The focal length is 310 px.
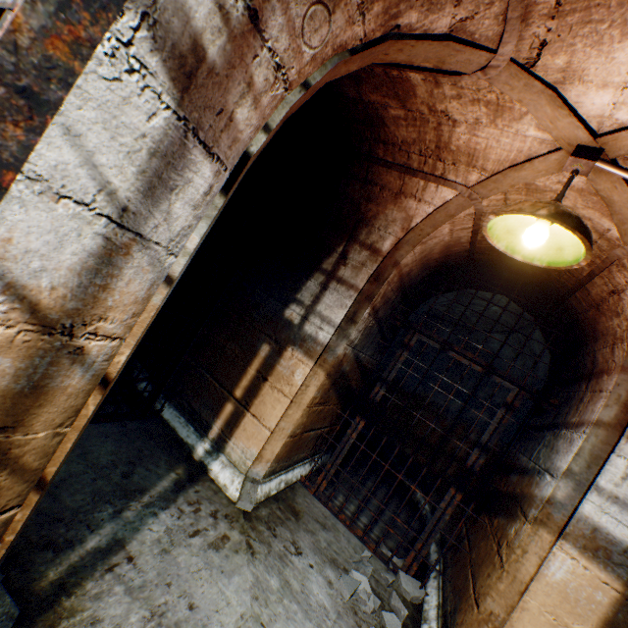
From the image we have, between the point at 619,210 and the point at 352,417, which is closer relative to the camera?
the point at 619,210

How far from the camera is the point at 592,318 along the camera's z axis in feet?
7.97

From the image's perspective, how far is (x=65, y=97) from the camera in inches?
16.8

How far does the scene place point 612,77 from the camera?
1.22 m

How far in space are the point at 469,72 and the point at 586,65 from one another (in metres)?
0.42

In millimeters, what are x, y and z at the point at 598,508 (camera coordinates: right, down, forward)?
(1674, 1148, 1851)

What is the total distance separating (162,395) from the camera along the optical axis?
3.25 metres

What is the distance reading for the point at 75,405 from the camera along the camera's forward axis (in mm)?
1019

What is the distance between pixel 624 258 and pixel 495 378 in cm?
151

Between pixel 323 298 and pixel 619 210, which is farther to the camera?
pixel 323 298

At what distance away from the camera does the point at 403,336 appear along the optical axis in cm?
724

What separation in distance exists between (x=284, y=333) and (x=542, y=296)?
2560 mm

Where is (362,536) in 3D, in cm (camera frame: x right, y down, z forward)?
(48, 220, 311)

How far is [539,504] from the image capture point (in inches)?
82.0

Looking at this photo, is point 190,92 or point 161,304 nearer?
point 190,92

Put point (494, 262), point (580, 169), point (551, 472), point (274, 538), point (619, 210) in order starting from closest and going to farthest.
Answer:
point (580, 169) → point (619, 210) → point (551, 472) → point (274, 538) → point (494, 262)

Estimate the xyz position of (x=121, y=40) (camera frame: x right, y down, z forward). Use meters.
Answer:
(-0.41, -0.59, 0.67)

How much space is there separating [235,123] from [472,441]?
5169mm

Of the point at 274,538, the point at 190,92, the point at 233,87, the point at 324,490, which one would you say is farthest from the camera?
the point at 324,490

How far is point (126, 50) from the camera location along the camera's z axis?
687mm

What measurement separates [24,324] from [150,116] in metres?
0.61

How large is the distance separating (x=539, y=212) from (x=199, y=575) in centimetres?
264

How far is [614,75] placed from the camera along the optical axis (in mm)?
1211
